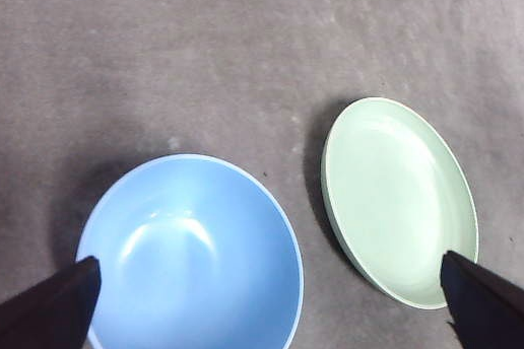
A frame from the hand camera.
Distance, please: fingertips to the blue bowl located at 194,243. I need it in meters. I'd put it at 0.200 m.
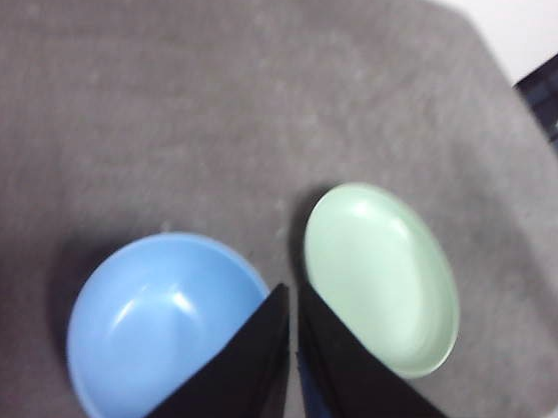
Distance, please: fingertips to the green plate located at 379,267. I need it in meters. I'd put it at 0.384 m.
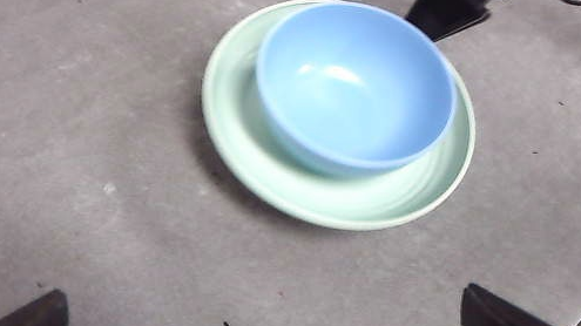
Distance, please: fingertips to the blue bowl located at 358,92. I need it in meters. I'd put it at 0.344 m.
